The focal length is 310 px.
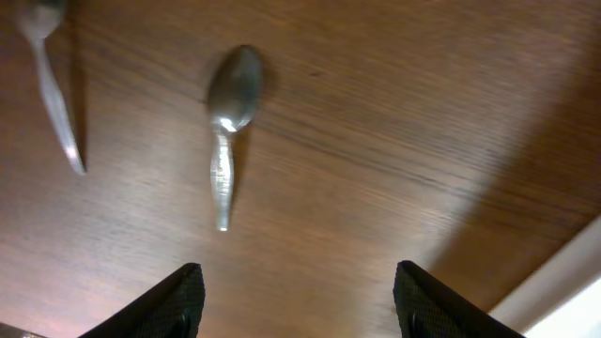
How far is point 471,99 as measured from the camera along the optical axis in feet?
0.488

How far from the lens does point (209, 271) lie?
25.7 cm

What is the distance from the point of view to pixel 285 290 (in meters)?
0.253

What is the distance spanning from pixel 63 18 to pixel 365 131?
0.570 feet

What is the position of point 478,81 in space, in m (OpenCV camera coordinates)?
(0.084, -0.042, 0.144)

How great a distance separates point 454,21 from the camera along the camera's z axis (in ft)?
0.435

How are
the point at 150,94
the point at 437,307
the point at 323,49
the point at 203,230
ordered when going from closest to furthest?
the point at 437,307 < the point at 323,49 < the point at 150,94 < the point at 203,230

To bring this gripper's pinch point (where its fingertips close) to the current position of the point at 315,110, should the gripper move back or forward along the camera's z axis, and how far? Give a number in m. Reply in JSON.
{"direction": "forward", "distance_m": 0.070}

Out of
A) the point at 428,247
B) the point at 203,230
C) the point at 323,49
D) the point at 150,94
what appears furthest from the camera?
the point at 203,230

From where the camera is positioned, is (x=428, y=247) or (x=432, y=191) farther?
(x=428, y=247)

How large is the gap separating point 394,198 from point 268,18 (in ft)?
0.404

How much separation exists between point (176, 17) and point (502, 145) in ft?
0.589

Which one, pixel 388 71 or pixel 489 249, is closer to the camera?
pixel 388 71

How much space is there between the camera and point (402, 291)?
9.0 cm

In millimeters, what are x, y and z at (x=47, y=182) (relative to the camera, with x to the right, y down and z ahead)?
(-197, 10, 233)

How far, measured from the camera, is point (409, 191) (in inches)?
7.16

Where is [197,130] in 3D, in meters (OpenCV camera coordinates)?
(-0.063, -0.024, 0.185)

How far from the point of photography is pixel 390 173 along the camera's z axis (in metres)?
0.178

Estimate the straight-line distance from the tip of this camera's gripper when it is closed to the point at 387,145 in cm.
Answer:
10.0

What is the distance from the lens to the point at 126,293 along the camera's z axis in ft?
0.982

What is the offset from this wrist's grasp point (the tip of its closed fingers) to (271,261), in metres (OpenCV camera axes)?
(-0.022, 0.037, 0.141)

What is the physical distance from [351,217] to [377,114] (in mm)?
73

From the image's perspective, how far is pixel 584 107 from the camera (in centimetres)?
14.2

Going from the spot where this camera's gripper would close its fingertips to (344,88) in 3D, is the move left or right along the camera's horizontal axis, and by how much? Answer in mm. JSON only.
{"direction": "right", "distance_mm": 23}

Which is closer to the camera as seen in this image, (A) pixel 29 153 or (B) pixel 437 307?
(B) pixel 437 307

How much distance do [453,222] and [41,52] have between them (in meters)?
0.265

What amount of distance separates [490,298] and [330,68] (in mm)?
199
